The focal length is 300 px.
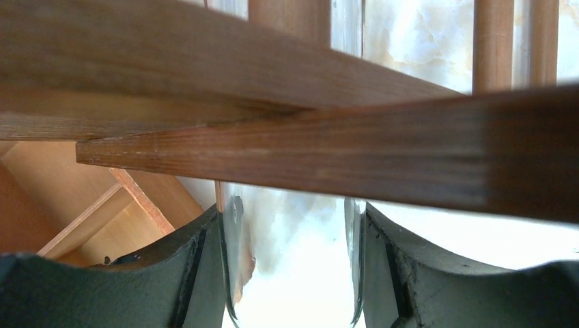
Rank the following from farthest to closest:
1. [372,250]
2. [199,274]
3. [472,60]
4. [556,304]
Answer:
[472,60] → [372,250] → [199,274] → [556,304]

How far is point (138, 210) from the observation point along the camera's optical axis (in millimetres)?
203

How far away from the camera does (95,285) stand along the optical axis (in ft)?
0.14

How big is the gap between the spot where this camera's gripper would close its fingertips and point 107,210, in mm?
115

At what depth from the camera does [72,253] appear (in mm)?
198

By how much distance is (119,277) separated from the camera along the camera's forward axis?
4.6 cm

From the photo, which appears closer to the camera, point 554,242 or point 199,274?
point 199,274

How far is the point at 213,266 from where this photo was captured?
9.6 cm

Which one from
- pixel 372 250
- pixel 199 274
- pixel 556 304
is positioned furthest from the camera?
pixel 372 250

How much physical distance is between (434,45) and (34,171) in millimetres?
289

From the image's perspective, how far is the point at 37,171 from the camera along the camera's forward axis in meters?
0.20

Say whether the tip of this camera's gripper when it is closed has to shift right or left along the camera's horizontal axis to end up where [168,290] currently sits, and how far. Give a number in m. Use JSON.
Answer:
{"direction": "left", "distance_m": 0.027}

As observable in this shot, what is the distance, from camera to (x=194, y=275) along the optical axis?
0.08 meters

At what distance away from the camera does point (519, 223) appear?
199mm

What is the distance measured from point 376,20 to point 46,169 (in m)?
0.25

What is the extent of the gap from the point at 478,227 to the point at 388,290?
152 millimetres

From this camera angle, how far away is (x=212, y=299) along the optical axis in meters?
0.10

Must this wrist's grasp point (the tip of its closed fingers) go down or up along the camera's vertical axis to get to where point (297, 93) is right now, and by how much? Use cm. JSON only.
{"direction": "up", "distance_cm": 3.1}

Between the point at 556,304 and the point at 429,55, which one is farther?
the point at 429,55

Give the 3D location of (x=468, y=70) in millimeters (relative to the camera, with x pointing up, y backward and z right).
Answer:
(62, -194, 115)

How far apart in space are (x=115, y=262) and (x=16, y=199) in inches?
7.57

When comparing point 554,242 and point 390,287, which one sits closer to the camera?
point 390,287

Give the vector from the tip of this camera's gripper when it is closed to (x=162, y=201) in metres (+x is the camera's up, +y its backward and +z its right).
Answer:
(-0.002, -0.018, -0.075)

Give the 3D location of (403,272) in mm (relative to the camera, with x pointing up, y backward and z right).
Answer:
(-27, -75, 28)

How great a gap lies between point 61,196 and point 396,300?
0.23 m

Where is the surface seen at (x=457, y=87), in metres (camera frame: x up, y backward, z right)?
(0.051, -0.195, 0.109)

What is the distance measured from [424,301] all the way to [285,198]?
50 mm
